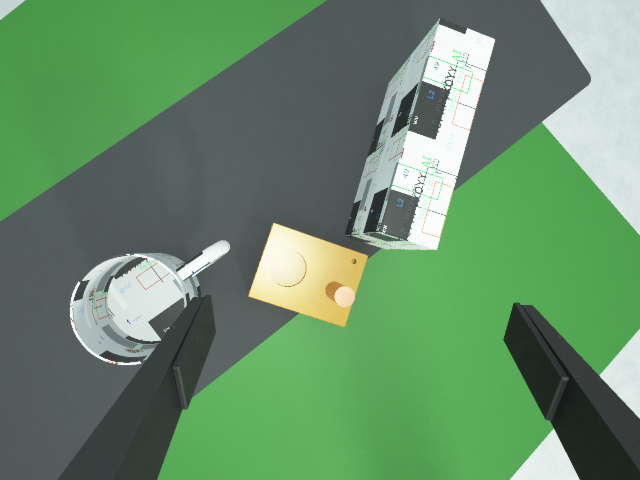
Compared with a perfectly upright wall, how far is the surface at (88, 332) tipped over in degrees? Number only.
0

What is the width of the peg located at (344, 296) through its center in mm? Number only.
15

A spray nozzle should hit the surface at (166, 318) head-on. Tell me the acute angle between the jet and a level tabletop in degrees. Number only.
90

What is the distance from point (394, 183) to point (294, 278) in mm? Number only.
131

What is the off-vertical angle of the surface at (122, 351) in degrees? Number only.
0

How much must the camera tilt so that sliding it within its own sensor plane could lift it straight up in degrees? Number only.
82

